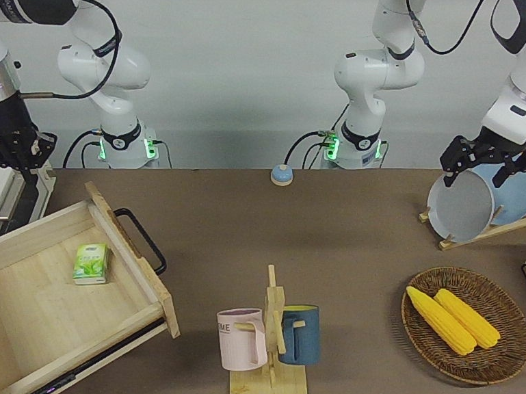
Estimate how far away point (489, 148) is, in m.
0.69
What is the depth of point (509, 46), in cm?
59.2
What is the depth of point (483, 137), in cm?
67.4
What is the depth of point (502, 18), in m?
0.59
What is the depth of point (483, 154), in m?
0.70
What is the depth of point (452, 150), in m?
0.71
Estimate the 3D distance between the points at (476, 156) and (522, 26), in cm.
20.5
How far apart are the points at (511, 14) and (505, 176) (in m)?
0.28
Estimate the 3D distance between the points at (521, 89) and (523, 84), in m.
0.007
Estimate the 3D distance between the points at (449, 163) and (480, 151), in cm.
4.8
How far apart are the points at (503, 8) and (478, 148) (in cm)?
20.1
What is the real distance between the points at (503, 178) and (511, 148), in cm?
11.4
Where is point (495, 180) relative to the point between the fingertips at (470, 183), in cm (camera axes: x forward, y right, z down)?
-0.4, 4.3, -0.6
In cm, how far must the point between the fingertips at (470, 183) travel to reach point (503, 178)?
5.1
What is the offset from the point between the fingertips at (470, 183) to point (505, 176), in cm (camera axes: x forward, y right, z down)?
-2.9, 4.6, -0.8
